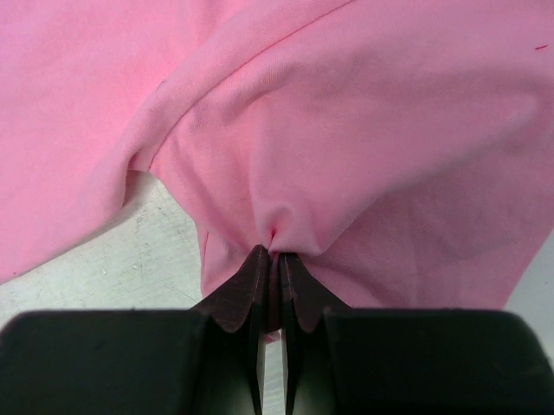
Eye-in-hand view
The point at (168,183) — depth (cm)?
14.9 centimeters.
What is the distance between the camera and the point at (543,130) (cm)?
12.8 centimeters.
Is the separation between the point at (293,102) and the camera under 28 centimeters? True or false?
True.
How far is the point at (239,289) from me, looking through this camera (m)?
0.094 meters.
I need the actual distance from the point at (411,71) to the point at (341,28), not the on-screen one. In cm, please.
3.1 centimeters.
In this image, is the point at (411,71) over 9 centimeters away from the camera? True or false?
True.
